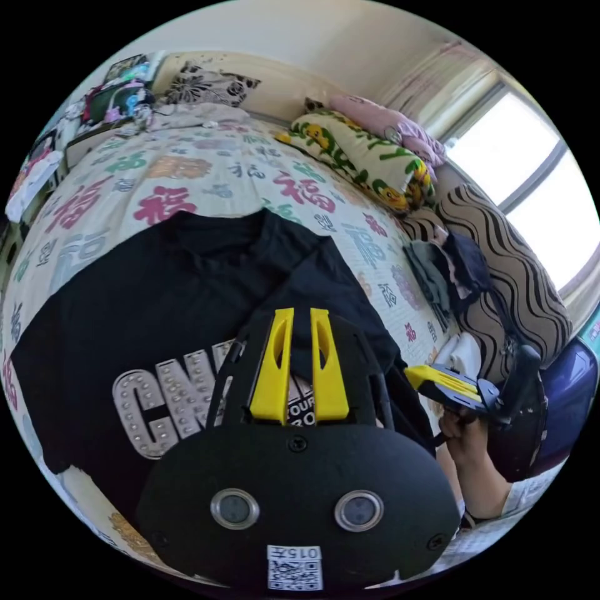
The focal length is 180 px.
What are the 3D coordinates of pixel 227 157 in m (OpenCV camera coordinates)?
(-0.263, -0.525, 0.451)

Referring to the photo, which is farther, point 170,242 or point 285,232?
point 285,232

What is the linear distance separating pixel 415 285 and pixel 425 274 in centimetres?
8.3

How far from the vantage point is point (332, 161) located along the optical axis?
0.819 metres

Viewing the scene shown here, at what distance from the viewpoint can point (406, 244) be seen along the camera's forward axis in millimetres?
790

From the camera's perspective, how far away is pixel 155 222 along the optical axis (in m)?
0.245

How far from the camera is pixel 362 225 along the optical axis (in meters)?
0.591

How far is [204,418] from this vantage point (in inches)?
6.69

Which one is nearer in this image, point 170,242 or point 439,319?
point 170,242

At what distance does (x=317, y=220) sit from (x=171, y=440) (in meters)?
0.547

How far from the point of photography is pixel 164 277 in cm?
21.4

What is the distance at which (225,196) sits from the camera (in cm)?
35.1

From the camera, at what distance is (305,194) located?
50.7 centimetres

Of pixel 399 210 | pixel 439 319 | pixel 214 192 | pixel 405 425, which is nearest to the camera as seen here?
pixel 405 425

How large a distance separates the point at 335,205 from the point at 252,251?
0.435 meters

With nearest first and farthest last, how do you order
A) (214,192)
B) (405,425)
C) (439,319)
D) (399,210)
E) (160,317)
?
(160,317) → (405,425) → (214,192) → (439,319) → (399,210)

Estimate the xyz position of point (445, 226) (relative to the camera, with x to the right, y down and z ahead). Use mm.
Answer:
(834, -457, 744)

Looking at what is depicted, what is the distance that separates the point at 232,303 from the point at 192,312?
6.0cm

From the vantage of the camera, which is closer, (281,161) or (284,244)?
(284,244)

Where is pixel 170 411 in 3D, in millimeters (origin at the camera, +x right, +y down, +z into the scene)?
(-160, 129, 155)

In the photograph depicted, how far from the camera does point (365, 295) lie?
0.372 m

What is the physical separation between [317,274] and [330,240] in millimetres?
114

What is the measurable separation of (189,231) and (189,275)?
0.093m
